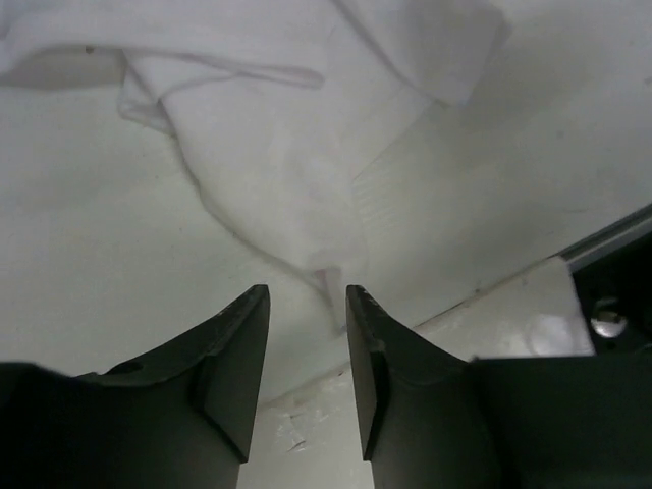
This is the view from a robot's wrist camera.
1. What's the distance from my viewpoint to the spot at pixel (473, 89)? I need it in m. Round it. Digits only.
0.25
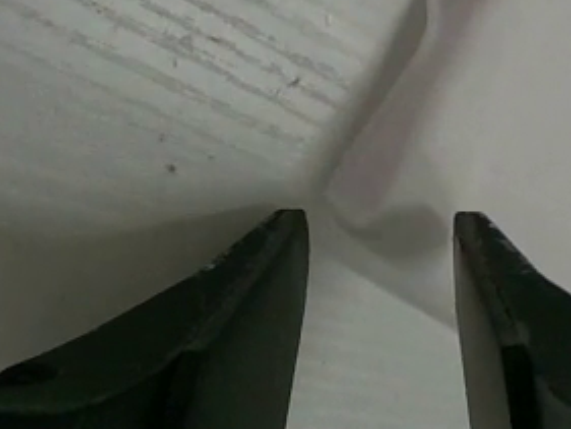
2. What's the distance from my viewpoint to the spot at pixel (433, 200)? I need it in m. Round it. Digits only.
0.17
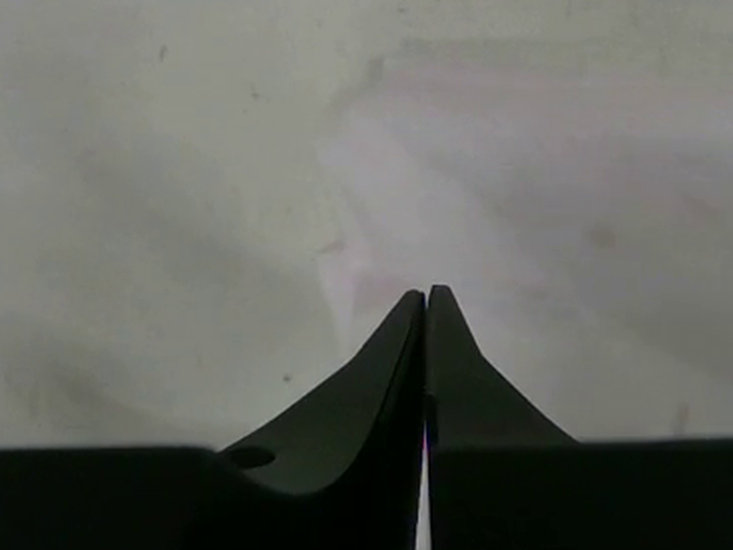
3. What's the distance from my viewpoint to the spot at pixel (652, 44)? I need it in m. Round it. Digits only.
0.19
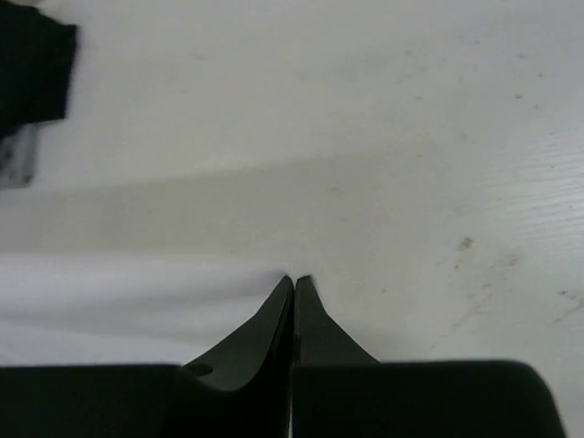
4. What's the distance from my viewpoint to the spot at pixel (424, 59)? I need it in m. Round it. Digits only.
0.35
